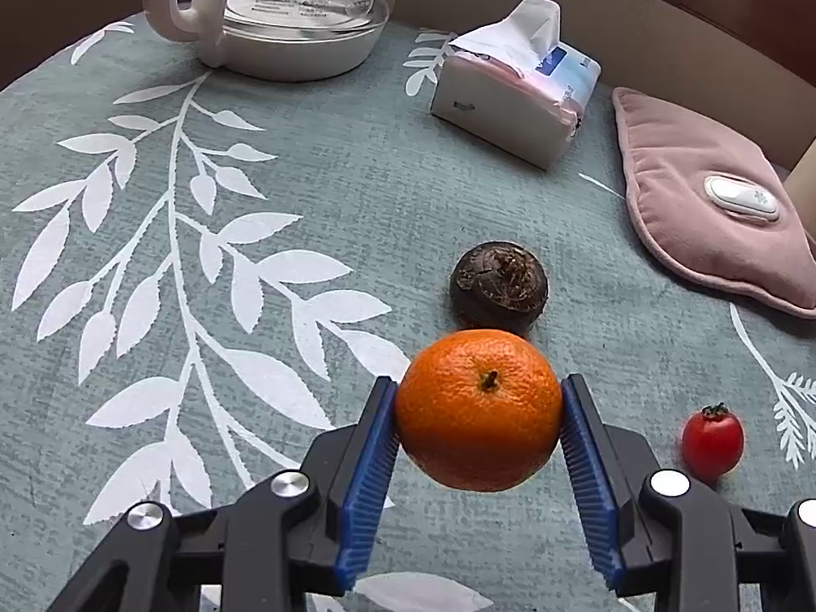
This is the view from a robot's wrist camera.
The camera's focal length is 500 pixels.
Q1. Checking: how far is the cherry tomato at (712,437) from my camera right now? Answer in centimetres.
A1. 18.2 cm

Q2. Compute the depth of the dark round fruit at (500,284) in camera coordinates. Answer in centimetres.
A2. 20.7 cm

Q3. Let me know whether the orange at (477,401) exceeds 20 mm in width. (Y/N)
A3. Y

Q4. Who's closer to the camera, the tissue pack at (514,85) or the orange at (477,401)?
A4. The orange

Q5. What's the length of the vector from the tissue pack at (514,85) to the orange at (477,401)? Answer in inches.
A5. 9.4 in

